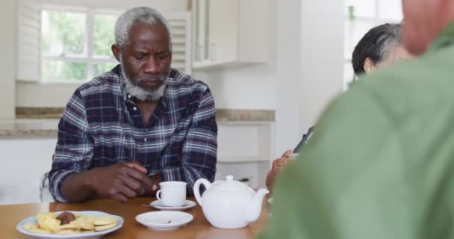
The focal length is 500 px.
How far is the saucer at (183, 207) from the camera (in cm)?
139.7
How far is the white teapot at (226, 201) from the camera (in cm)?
115.7
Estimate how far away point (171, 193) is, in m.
1.381
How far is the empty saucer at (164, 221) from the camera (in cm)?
119.3
